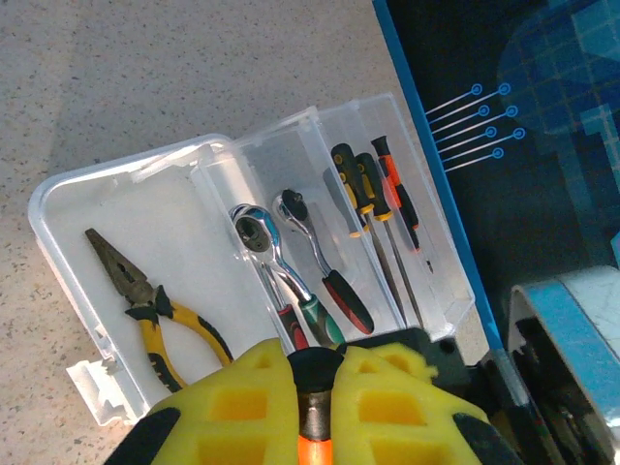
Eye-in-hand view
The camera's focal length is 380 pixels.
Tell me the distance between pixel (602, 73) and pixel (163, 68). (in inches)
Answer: approx. 21.9 inches
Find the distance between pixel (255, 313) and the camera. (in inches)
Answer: approx. 14.4 inches
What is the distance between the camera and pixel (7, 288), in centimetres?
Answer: approx. 24.9 centimetres
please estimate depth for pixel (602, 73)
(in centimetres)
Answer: approx. 50.4 centimetres
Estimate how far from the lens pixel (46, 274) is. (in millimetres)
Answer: approx. 264 millimetres
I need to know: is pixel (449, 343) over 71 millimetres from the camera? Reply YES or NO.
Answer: YES
